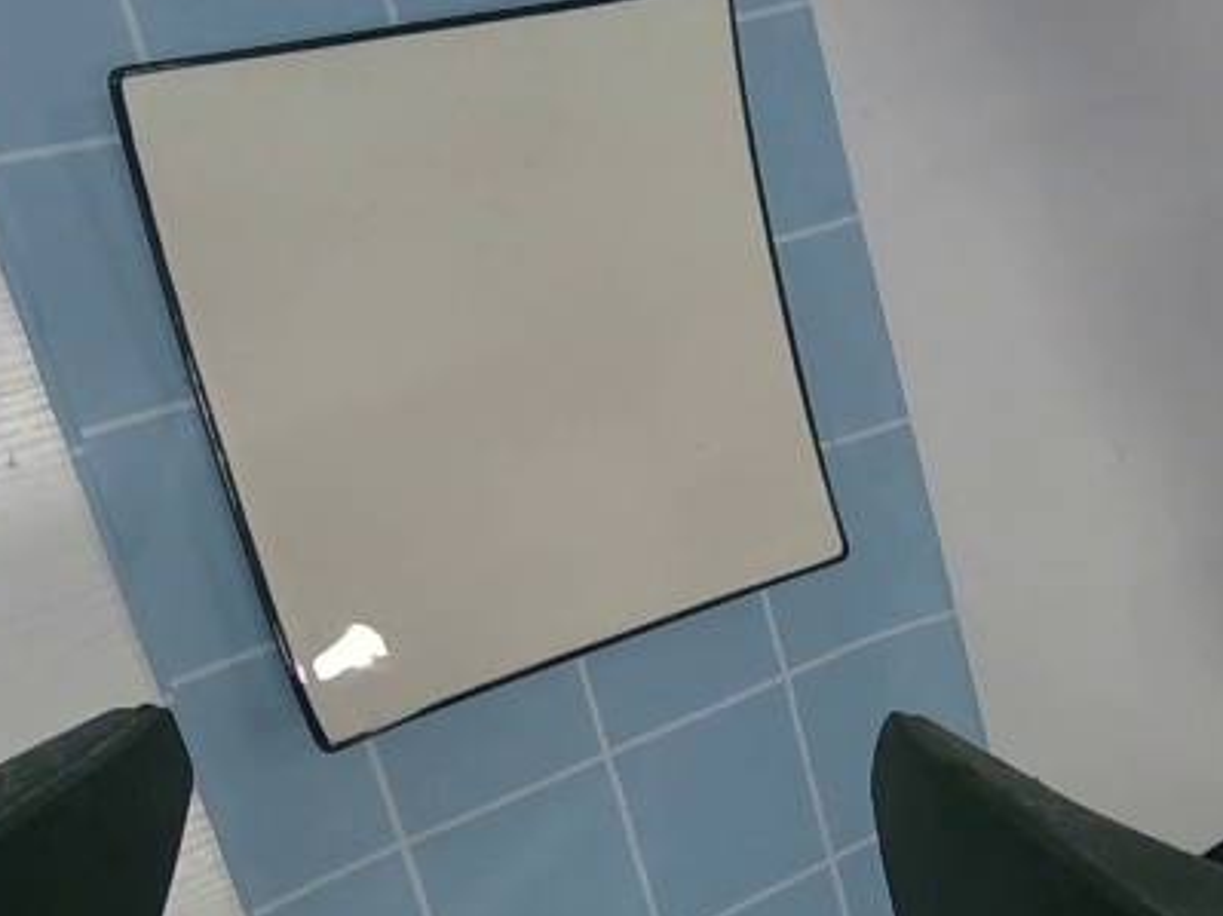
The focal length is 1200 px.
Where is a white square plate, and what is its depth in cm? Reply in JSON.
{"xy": [464, 249], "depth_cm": 39.9}
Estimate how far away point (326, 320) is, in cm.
38.1
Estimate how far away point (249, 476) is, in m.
0.374
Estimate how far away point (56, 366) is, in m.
0.361
